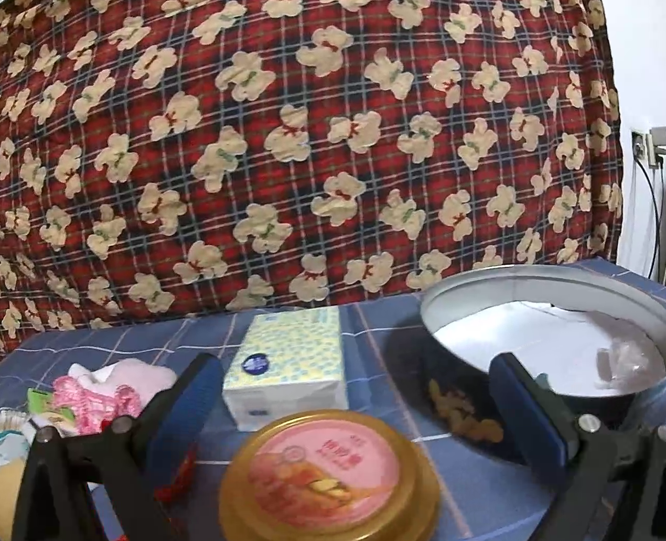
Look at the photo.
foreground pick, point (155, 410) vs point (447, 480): point (155, 410)
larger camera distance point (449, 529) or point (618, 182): point (618, 182)
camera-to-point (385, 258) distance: 0.480 meters
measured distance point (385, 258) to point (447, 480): 0.349 meters
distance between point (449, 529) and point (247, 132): 0.448 meters
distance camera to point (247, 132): 0.379 meters
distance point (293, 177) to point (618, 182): 0.648 meters
